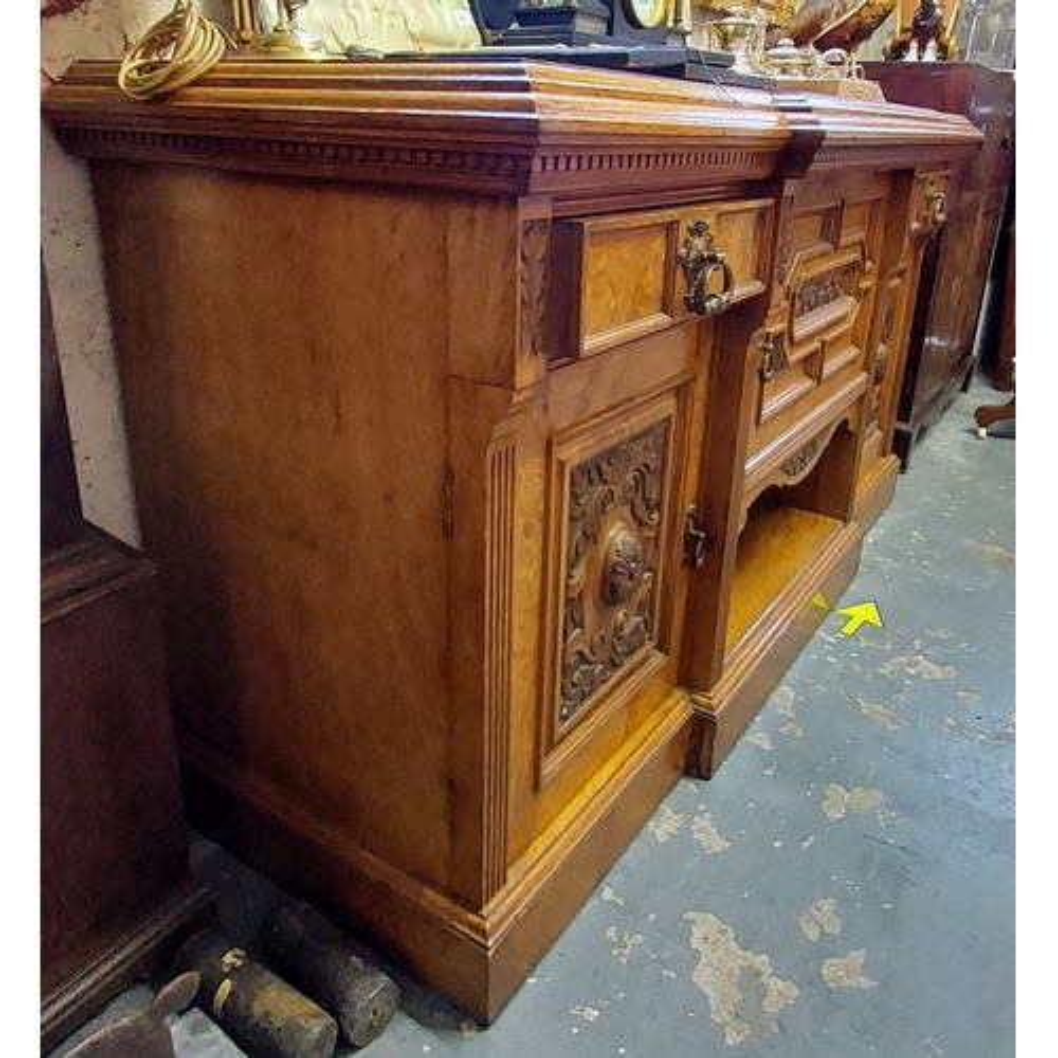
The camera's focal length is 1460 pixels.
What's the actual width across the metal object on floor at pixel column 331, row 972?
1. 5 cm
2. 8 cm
2. 8 cm
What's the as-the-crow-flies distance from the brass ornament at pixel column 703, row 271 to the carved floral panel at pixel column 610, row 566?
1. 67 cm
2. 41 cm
2. 41 cm
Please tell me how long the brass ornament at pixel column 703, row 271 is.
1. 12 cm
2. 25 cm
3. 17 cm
1. 12 cm
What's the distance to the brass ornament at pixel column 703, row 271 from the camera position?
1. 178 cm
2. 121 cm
1. 178 cm
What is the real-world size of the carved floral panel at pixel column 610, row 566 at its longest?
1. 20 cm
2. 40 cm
2. 40 cm
